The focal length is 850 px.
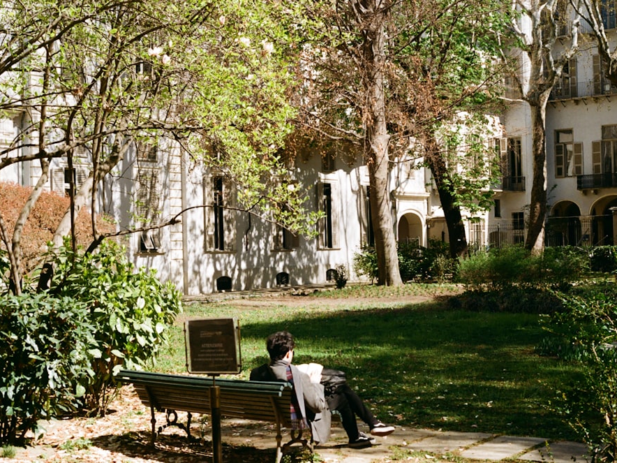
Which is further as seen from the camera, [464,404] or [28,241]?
[28,241]

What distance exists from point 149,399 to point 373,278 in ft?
74.3

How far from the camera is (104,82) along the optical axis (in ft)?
32.5

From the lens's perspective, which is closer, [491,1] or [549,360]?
[549,360]

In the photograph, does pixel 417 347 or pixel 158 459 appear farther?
pixel 417 347

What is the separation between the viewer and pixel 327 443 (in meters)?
7.60

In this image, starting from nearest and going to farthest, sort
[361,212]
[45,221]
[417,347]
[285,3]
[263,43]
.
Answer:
1. [263,43]
2. [417,347]
3. [285,3]
4. [45,221]
5. [361,212]

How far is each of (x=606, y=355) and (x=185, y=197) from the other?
25.3 meters

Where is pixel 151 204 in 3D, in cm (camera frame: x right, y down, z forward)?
(-525, -89, 2856)

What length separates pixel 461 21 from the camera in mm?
27960

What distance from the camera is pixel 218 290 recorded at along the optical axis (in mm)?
30805

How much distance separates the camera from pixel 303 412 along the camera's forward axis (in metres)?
6.87

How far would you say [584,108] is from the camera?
1885 inches

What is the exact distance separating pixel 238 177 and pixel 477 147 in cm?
1785

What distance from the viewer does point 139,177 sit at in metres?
27.1

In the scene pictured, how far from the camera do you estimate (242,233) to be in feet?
105

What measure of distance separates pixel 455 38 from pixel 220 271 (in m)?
11.5

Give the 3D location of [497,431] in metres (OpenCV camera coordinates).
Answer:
(1.75, 1.86, 7.91)

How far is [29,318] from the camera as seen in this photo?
713 centimetres

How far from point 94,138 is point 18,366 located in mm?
2717

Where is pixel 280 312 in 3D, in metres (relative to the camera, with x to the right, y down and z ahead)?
(-0.68, 2.01, 21.15)

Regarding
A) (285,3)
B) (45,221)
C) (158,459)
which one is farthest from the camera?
(45,221)

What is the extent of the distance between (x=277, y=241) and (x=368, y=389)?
23244 millimetres
